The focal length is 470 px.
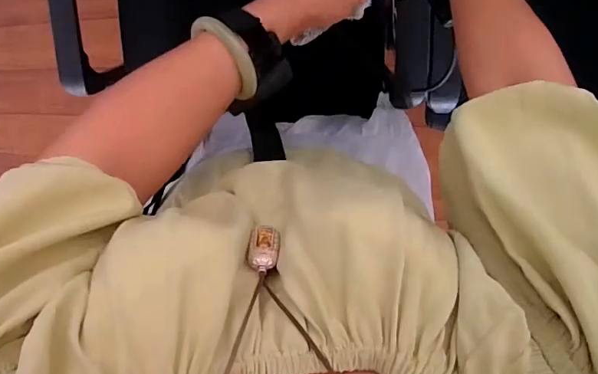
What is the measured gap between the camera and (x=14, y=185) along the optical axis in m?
0.218

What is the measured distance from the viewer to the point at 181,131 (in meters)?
0.335

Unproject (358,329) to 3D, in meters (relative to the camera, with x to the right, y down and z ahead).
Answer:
(0.027, 0.061, 0.198)

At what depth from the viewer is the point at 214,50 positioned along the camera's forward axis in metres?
0.334

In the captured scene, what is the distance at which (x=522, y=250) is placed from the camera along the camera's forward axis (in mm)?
211

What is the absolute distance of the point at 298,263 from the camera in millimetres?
230

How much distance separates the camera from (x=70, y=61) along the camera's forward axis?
0.639 metres

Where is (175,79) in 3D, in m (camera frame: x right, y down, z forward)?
(-0.087, -0.077, 0.323)

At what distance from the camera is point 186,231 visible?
22.5cm

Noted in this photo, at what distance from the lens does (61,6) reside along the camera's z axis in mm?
602

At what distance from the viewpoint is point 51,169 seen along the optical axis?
0.236 meters
